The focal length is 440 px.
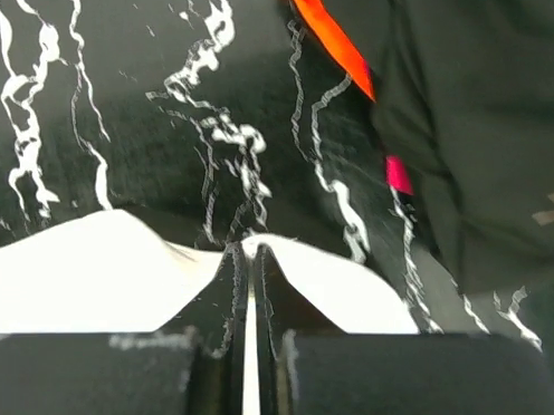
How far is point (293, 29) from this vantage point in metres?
0.26

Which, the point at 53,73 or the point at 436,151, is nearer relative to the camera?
the point at 436,151

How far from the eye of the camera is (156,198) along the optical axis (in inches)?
10.52

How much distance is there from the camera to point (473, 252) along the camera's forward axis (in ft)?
0.66

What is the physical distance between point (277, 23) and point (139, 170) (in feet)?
0.40

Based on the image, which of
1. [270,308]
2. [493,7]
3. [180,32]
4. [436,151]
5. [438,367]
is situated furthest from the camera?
[180,32]

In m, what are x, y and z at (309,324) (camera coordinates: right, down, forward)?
(0.006, 0.022, 0.083)

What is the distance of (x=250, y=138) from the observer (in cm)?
26.5

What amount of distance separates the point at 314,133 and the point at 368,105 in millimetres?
36

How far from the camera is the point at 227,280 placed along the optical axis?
109 mm

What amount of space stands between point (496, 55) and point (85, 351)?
0.578ft

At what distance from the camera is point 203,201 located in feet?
0.88

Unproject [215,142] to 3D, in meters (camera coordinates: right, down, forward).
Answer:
(-0.038, -0.040, 0.265)

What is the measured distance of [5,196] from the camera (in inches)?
10.45

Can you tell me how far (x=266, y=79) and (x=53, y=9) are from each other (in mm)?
138

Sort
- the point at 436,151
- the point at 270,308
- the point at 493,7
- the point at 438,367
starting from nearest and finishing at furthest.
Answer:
the point at 438,367 → the point at 270,308 → the point at 493,7 → the point at 436,151

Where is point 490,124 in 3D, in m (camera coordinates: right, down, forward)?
(0.081, -0.031, 0.167)

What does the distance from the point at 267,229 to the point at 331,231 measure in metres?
0.04

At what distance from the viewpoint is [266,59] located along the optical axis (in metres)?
0.26

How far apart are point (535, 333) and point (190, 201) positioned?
9.01 inches

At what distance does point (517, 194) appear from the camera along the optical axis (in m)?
0.18

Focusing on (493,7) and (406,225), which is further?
(406,225)

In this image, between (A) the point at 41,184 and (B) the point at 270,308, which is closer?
(B) the point at 270,308
